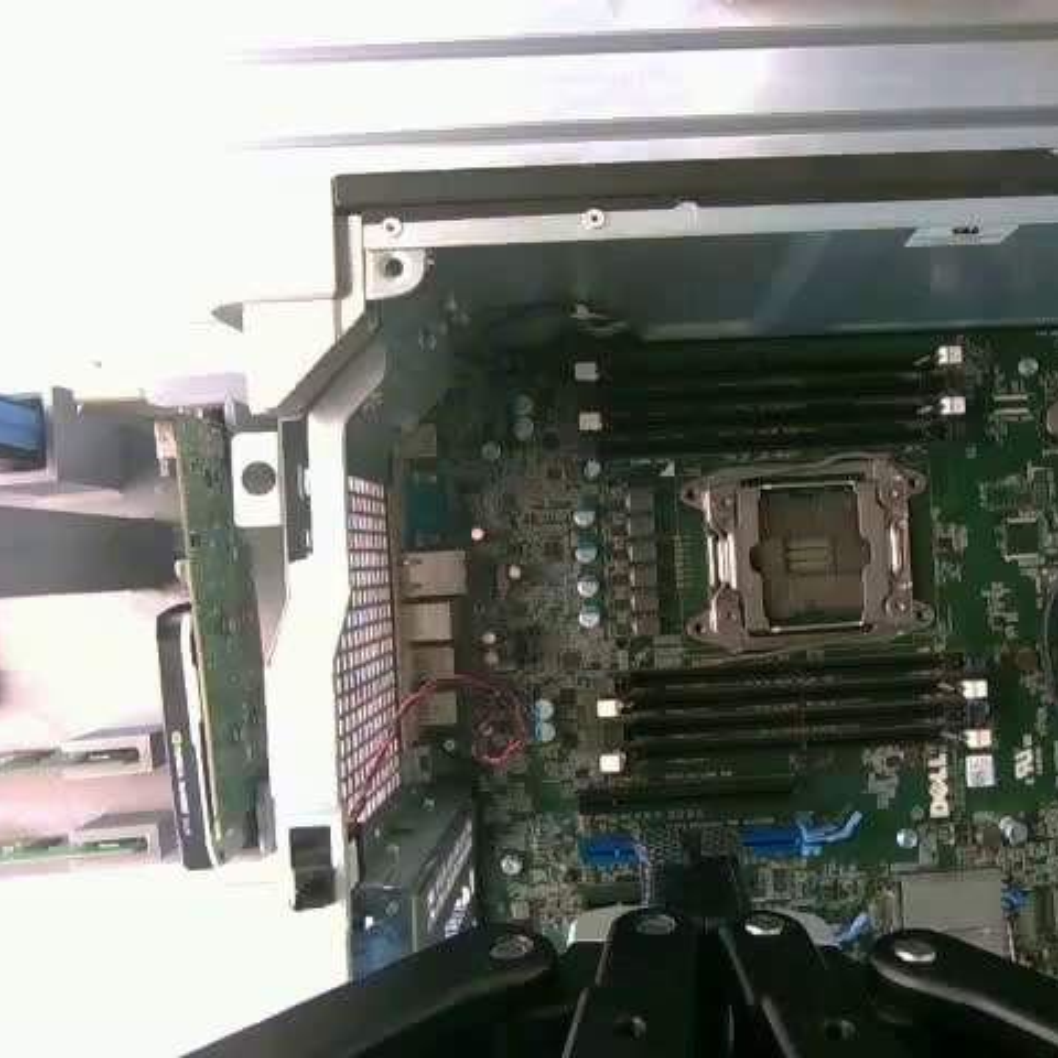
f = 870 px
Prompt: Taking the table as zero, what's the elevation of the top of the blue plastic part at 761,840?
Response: approximately 21 mm

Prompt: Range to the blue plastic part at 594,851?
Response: approximately 352 mm

